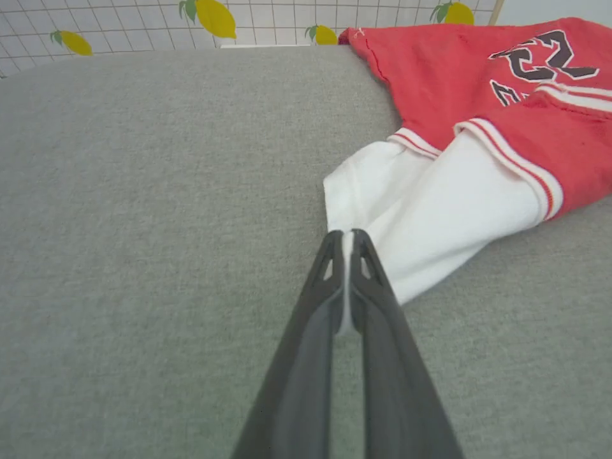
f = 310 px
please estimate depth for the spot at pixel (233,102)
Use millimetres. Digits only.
235
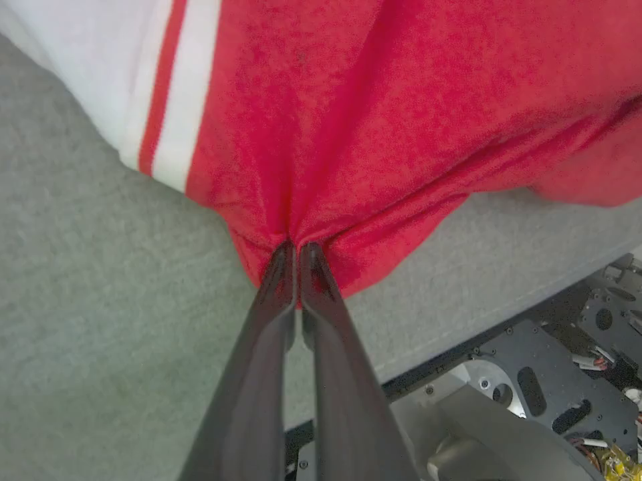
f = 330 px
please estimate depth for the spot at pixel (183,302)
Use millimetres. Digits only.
103
